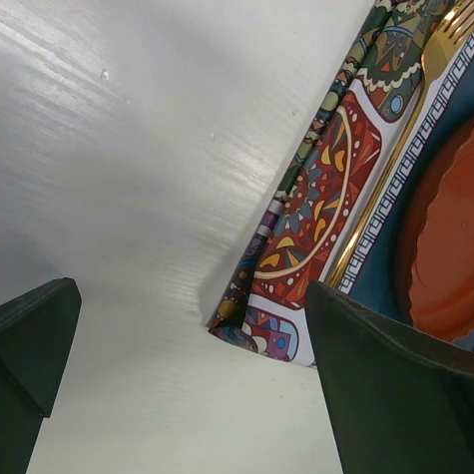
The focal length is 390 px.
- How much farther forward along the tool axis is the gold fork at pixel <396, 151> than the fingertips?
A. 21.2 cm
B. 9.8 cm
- B
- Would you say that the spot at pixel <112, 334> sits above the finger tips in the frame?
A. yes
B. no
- B
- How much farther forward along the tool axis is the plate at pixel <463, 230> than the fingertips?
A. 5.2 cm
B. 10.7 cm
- B
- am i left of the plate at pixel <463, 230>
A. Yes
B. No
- A
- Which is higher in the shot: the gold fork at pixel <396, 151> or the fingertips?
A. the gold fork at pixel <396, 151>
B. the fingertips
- A
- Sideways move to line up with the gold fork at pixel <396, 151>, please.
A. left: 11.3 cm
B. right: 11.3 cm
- B
